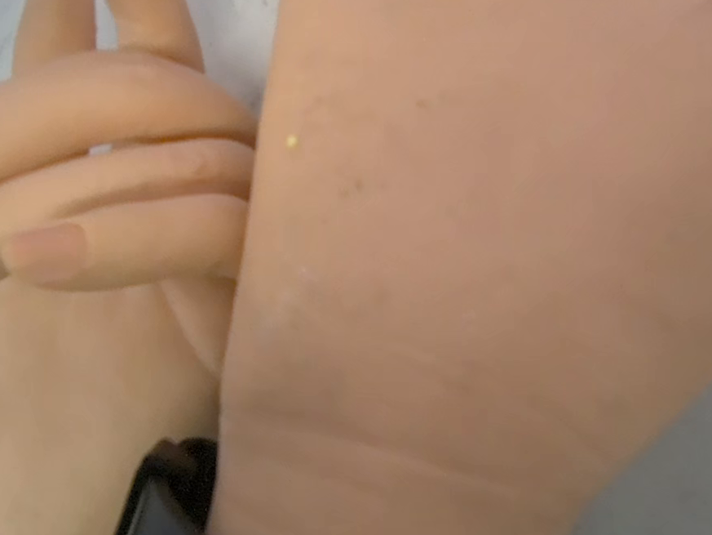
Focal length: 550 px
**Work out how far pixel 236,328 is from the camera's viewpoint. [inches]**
3.1 inches

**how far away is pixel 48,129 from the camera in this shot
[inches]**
3.6 inches

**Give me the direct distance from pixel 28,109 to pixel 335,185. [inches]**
2.1 inches

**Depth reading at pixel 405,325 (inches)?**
2.7 inches

